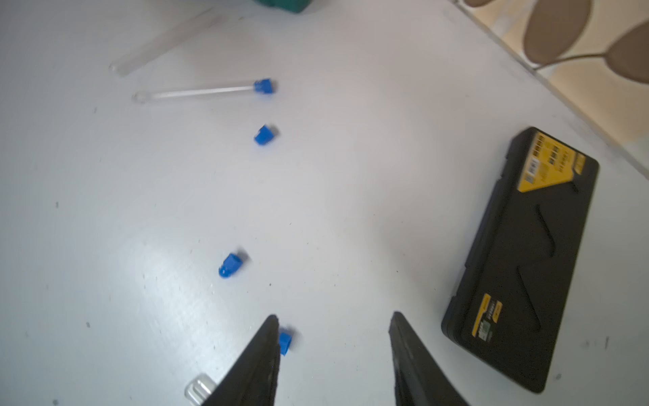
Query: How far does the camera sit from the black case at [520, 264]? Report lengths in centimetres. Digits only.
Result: 23.7
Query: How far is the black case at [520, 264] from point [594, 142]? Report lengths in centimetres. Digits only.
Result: 24.7
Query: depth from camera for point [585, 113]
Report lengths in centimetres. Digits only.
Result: 31.9
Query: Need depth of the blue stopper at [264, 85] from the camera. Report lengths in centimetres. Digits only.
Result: 29.1
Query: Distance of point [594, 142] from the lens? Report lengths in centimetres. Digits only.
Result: 32.8
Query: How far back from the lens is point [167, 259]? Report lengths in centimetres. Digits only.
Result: 23.4
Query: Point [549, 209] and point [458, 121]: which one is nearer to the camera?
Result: point [549, 209]
